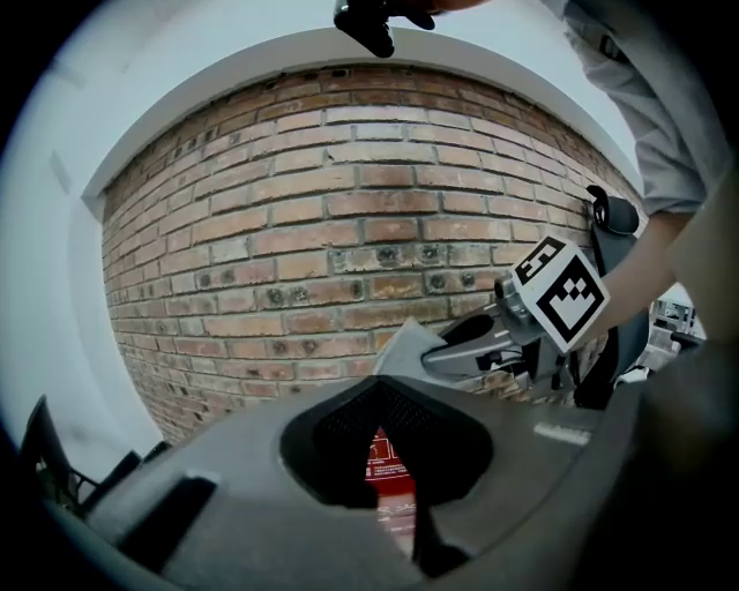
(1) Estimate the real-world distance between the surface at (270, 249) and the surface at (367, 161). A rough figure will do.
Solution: 279 millimetres
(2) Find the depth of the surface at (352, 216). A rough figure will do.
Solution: 334 millimetres
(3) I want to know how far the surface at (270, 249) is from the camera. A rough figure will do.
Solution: 332 millimetres
